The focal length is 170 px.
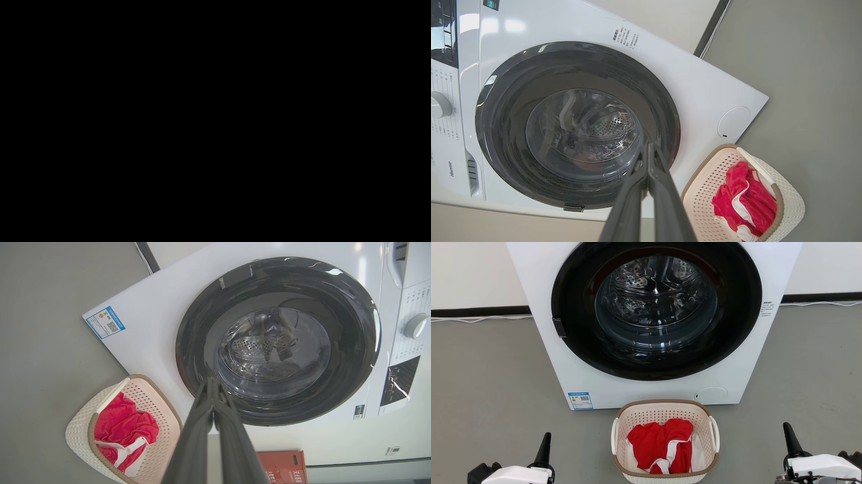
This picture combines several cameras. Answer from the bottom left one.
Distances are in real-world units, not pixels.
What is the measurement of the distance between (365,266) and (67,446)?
81.6 centimetres

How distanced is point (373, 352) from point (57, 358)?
2.700ft

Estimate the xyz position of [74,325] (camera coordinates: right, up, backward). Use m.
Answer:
(-0.440, 0.139, -0.509)

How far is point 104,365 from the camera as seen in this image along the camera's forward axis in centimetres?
56.8

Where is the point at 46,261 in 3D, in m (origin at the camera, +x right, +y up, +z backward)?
(-0.507, 0.326, -0.466)

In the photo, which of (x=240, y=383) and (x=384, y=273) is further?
(x=240, y=383)

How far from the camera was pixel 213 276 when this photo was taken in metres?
0.382

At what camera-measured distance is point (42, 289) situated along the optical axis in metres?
0.445

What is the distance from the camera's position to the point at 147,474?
0.500 m

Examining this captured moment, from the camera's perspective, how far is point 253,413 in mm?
578

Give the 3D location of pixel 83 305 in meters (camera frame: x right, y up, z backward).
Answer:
(-0.446, 0.218, -0.548)

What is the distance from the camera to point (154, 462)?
52.9cm

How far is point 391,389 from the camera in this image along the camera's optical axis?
47.9 cm

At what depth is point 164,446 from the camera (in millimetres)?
578

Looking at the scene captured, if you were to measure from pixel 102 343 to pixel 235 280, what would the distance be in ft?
1.675

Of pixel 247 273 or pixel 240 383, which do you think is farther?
pixel 240 383

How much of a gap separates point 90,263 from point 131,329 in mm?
367

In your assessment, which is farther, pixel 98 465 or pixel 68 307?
pixel 68 307

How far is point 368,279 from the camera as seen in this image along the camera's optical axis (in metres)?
0.339

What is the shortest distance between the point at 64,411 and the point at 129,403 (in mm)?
175

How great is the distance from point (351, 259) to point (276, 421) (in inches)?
18.92
